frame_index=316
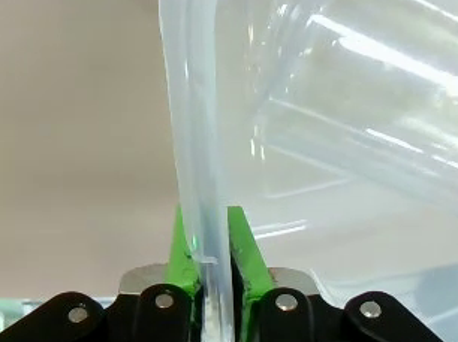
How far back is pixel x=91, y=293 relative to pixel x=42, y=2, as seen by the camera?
11.6 cm
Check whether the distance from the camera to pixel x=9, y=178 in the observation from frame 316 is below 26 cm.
nope
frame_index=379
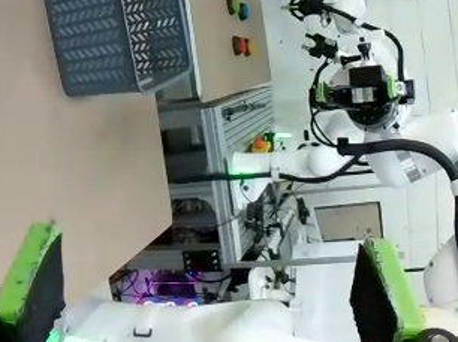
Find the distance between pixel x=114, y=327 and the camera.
90.8 cm
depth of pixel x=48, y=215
71.1 cm
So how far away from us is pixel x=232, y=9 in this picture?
229.8 cm
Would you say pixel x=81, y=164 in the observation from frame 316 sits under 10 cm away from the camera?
nope
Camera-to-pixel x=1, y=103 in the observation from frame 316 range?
32.1 cm
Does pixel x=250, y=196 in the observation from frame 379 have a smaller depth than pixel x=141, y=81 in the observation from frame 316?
nope
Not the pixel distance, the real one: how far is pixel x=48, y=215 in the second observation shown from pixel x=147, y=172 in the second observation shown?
31.7 cm
